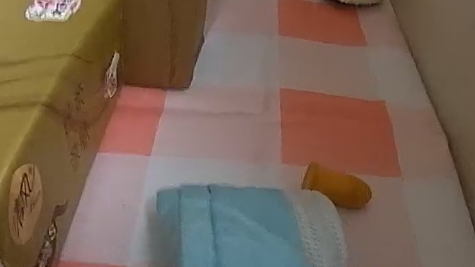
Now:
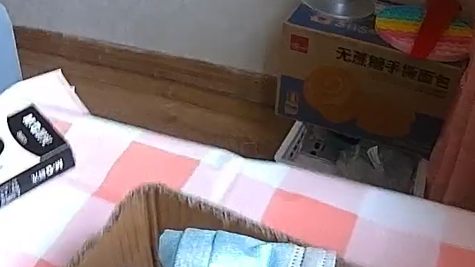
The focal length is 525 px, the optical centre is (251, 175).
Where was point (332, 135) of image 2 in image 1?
hidden
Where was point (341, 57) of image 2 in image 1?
out of view
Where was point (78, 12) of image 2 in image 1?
out of view
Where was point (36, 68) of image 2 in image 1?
out of view
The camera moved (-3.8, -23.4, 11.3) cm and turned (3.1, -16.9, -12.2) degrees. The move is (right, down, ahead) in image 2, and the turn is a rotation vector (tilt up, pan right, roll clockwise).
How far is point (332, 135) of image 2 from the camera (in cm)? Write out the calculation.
Same point in image 1: hidden, so can't triangulate
Depth by eye ≈ 104.8 cm
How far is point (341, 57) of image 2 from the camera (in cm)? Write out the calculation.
Same point in image 1: out of view, so can't triangulate
Depth by eye ≈ 91.0 cm
